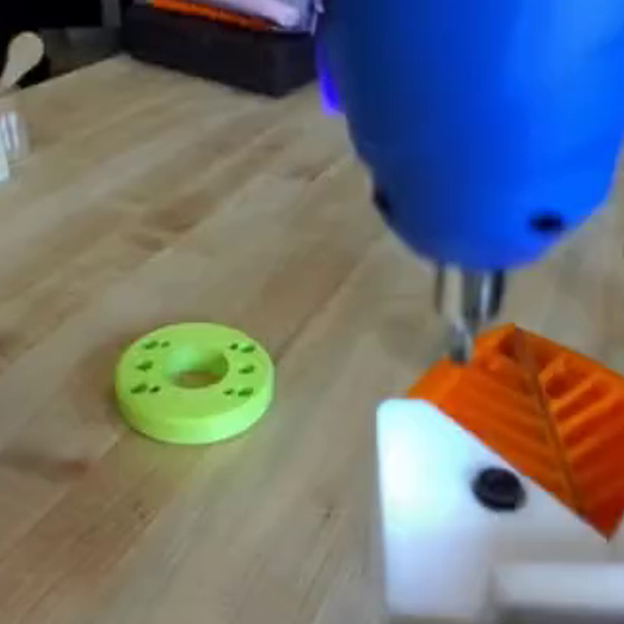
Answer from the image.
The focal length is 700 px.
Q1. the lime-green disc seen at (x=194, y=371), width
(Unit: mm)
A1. 87 millimetres

